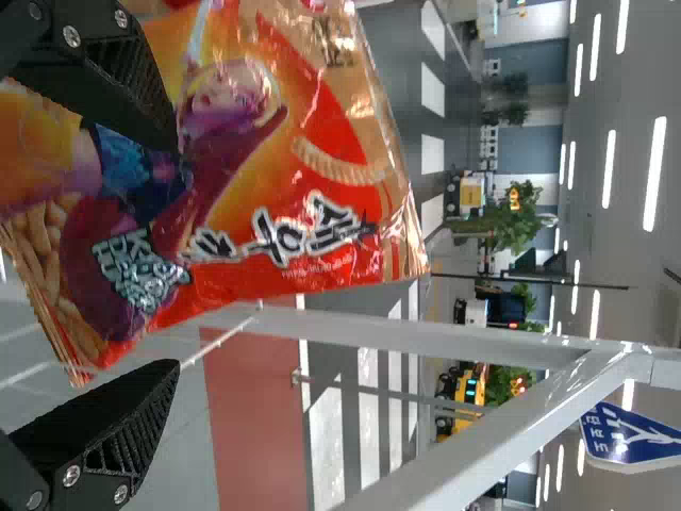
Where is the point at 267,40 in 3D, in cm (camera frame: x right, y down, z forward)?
(-3.5, -9.6, 18.9)

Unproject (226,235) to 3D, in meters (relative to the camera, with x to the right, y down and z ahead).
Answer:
(-0.056, -0.008, 0.199)

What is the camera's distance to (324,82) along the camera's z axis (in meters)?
0.193

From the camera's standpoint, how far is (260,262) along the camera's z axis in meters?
0.207

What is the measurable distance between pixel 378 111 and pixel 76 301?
17.8cm

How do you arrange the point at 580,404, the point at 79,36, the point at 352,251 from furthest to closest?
the point at 352,251
the point at 580,404
the point at 79,36

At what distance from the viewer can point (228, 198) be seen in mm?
193

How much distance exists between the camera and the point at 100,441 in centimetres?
10.0

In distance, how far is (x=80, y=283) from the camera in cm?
20.7

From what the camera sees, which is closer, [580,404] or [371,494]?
[371,494]

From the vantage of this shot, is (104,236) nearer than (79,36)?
No

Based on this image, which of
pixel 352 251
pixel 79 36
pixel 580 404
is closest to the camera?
pixel 79 36

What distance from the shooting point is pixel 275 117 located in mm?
190

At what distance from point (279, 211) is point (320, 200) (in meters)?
0.020

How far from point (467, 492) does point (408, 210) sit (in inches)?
5.02

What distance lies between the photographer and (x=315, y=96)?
19.2 centimetres

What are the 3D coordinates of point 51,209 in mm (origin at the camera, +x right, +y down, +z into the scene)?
(-139, -21, 197)

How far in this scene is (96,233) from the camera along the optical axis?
0.200 m

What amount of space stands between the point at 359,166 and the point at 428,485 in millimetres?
135

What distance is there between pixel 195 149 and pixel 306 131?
0.052 m

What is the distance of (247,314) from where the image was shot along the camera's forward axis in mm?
273

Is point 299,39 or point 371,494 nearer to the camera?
point 371,494

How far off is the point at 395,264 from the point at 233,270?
8.1 cm
